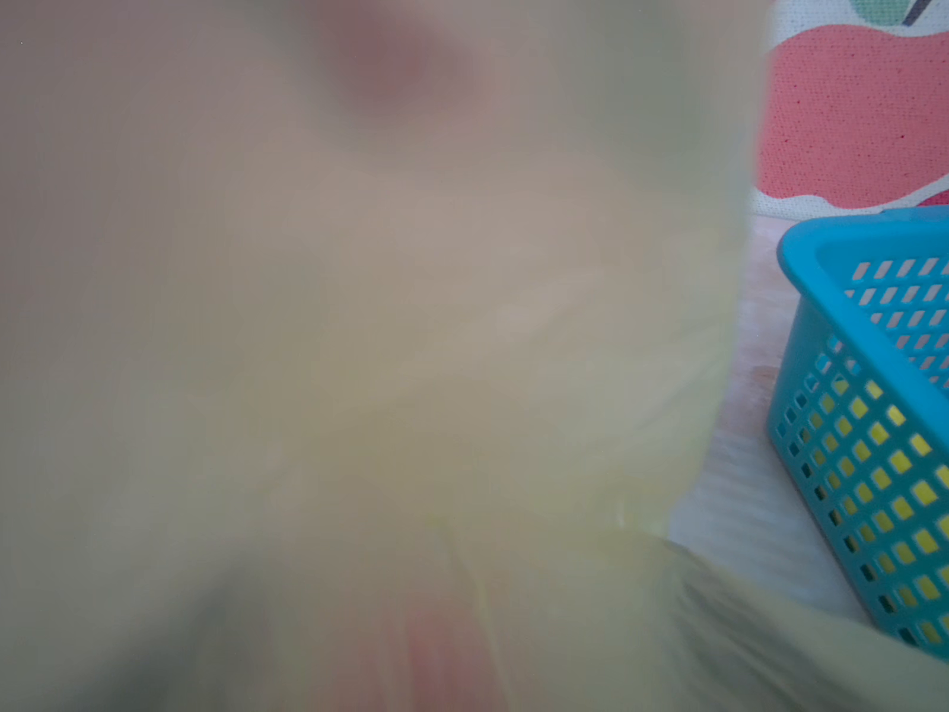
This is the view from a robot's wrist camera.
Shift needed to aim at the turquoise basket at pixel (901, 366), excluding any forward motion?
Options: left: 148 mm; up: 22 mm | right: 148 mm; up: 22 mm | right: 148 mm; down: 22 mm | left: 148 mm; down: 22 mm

right: 148 mm; up: 22 mm

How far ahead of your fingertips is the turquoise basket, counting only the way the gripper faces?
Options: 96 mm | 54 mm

54 mm

